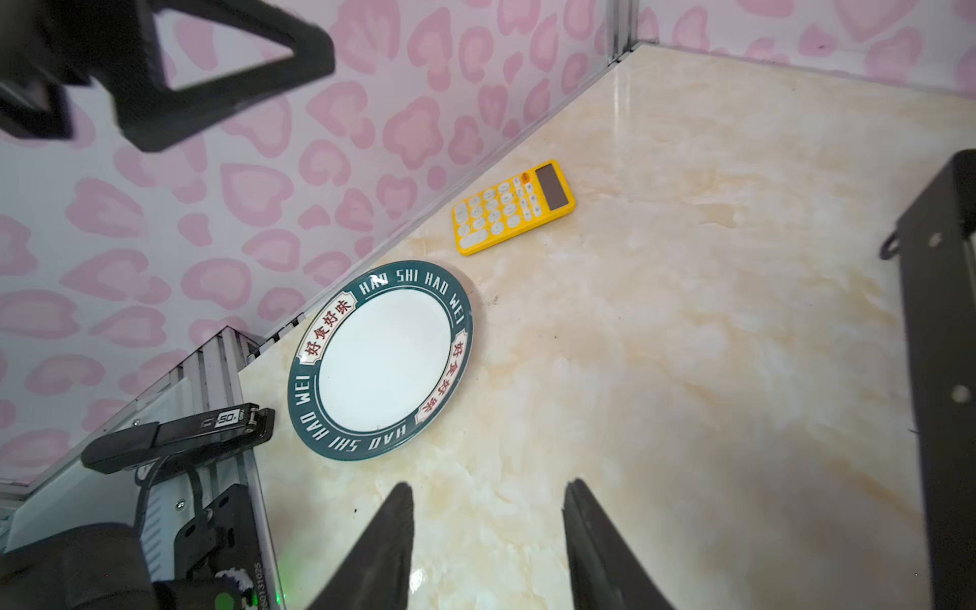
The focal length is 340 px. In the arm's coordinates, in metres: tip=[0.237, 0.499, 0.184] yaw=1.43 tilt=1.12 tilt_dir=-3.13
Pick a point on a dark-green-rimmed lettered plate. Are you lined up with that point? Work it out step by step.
Dark-green-rimmed lettered plate: at (384, 348)
Where the gripper would land if it went straight down: (562, 540)
Gap right in the image ≈ -0.160 m
Gap up in the image ≈ 0.163 m
Image right, in the arm's axes = (cos(yaw), sin(yaw)) = (cos(1.43), sin(1.43)) = (0.140, 0.990)
Image up, in the arm's axes = (-sin(yaw), cos(yaw)) = (-0.990, 0.140)
Move = gap right × image right + gap up × image up = -0.160 × (0.140, 0.990) + 0.163 × (-0.990, 0.140) = (-0.184, -0.136) m
New position = tip + move = (0.237, 0.499) + (-0.184, -0.136) = (0.053, 0.363) m
Length of the move = √((-0.184)² + (-0.136)²) = 0.229 m
Lined up (within 0.02 m)? 0.229 ≥ 0.02, so no
